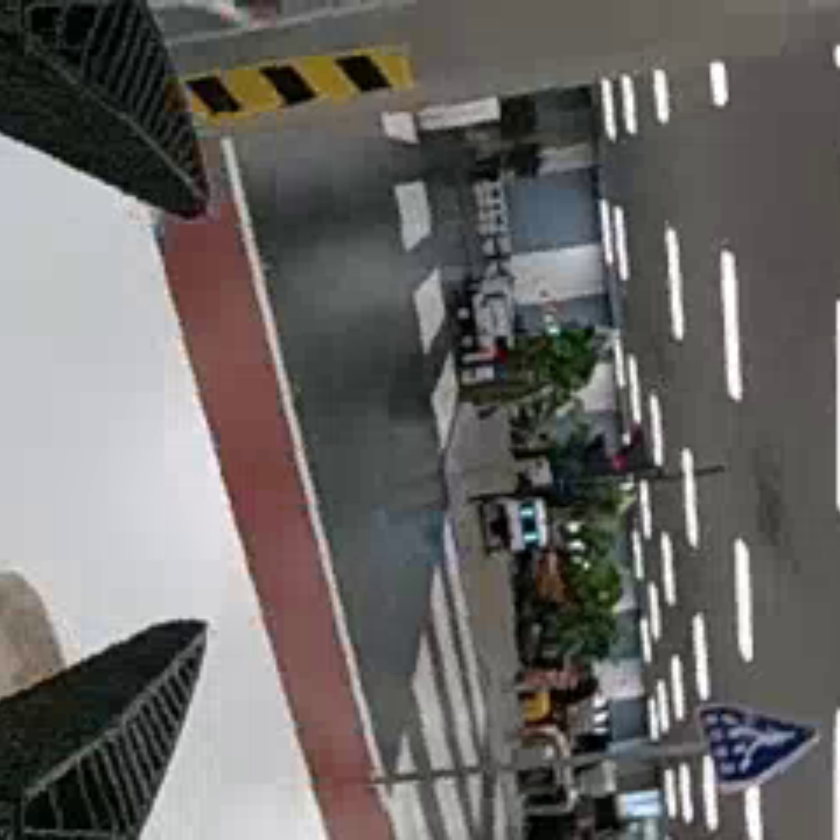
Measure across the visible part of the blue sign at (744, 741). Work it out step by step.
True span ≈ 43.6 cm
Edges: (712, 751), (803, 724)
Span in pixels = √((803 − 712)² + (751 − 724)²) = 95 px
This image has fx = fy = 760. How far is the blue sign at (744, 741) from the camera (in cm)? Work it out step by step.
Depth = focal length × true span ÷ span in pixels = 760 × 43.6 ÷ 95 = 348.8 cm
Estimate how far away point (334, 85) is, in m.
1.878
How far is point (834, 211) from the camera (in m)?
4.084
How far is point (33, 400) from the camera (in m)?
0.335
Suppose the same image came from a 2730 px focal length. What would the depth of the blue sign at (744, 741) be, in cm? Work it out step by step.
Depth = focal length × true span ÷ span in pixels = 2730 × 43.6 ÷ 95 = 1252.9 cm
